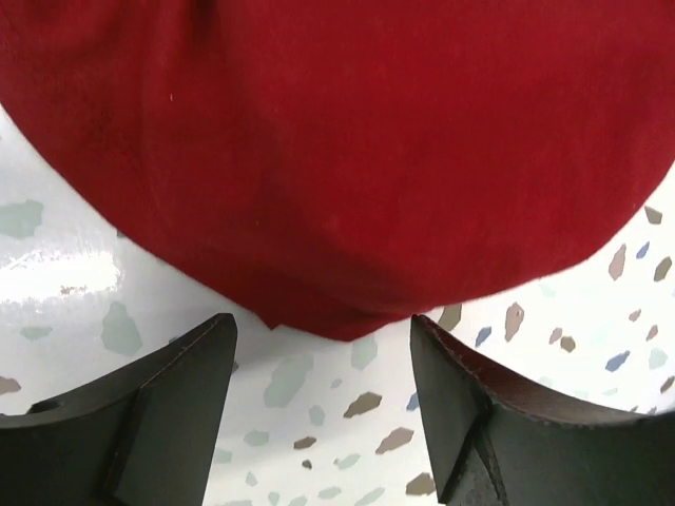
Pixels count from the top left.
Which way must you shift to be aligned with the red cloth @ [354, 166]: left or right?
The red cloth @ [354, 166]? right.

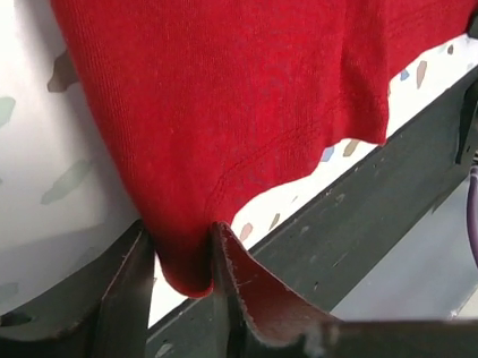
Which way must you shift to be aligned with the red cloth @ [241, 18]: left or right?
The red cloth @ [241, 18]? right.

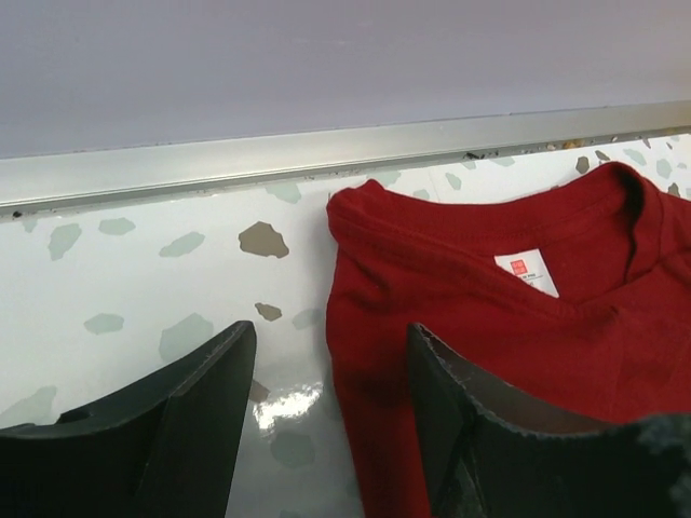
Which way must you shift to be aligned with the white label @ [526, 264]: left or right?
The white label @ [526, 264]? right.

